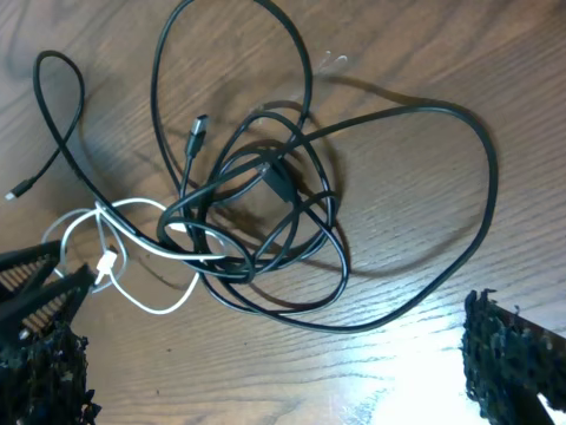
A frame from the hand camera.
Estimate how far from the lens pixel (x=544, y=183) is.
8.8in
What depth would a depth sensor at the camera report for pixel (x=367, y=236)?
10.8in
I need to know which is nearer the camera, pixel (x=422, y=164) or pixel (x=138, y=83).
pixel (x=422, y=164)
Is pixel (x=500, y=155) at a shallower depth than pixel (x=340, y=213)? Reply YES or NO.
YES
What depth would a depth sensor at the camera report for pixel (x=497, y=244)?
9.5in
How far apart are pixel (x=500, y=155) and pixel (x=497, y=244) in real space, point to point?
2.1in
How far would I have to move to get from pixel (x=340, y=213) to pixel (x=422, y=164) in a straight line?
2.5in
